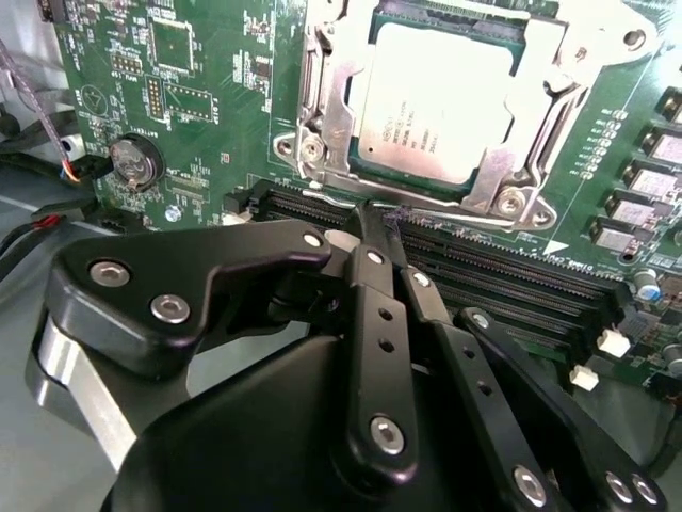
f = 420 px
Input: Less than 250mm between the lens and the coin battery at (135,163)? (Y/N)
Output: Y
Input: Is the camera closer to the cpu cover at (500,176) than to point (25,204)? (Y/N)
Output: Y
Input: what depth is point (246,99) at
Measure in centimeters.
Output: Roughly 15.1cm from the viewpoint.
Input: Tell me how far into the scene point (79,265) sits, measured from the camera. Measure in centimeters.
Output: 7.0cm from the camera.
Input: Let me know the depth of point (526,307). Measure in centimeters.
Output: I'd say 16.3cm.
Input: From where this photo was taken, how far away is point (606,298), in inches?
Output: Looks like 5.8in.
